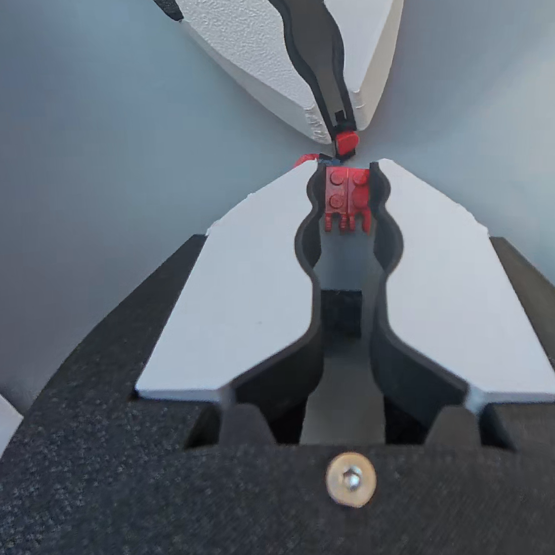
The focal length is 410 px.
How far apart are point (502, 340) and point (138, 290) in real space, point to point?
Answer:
approximately 68 millimeters
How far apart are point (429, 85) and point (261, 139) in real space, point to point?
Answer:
approximately 68 millimeters
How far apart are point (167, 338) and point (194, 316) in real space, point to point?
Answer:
approximately 6 millimeters
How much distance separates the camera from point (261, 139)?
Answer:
approximately 151 millimeters
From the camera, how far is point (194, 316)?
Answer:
approximately 81 millimeters
